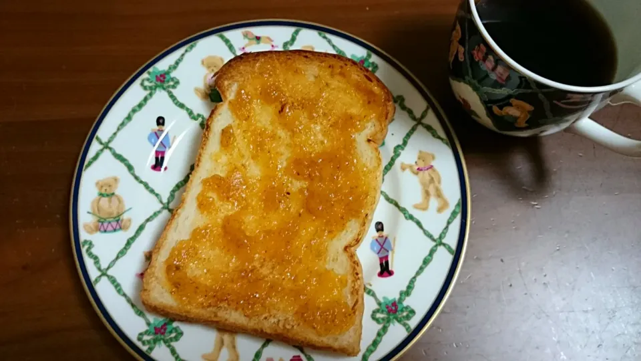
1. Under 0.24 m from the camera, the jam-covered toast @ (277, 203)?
No.
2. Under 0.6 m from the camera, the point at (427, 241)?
Yes.
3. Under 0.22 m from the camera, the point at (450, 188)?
No.
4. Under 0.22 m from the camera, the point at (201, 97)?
No.
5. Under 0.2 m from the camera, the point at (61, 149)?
No.
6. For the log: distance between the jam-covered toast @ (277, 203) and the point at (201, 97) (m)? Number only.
0.082
